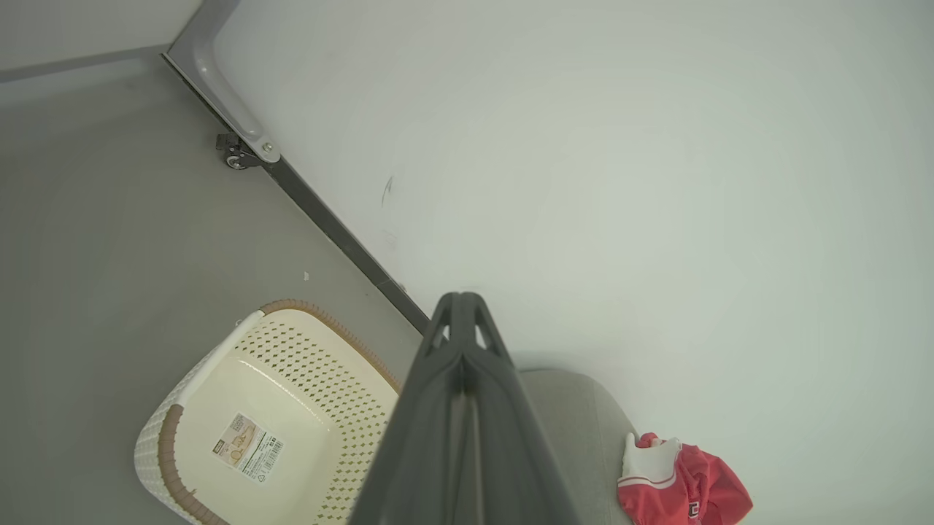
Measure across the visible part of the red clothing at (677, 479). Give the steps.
Real size ≈ 17.4 cm
Edges: (619, 479), (738, 479)
Size in pixels = 738 − 619 = 119 px
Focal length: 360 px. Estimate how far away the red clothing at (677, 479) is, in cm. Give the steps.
Depth = focal length × real size ÷ size in pixels = 360 × 17.4 ÷ 119 = 52.6 cm
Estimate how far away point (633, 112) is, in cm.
49.4
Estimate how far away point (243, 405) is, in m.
0.45
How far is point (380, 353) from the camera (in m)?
0.69
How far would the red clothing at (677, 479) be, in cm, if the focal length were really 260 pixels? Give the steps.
Depth = focal length × real size ÷ size in pixels = 260 × 17.4 ÷ 119 = 38.0 cm
